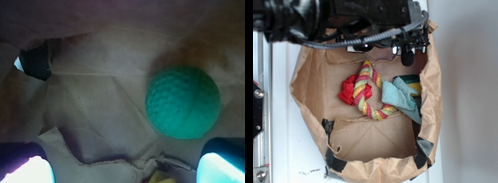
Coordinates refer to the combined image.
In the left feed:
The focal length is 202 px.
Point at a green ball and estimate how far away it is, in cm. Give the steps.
Pixel: (183, 101)
Edge pixels: (145, 102), (220, 102)
Apparent size = 220 - 145 = 75 px
Physical size ~ 3.9 cm
Distance from the camera = focal length * physical size / apparent size = 202 * 3.9 / 75 = 10.5 cm
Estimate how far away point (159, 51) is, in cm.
12.6
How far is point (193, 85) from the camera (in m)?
0.102
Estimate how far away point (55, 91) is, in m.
0.139
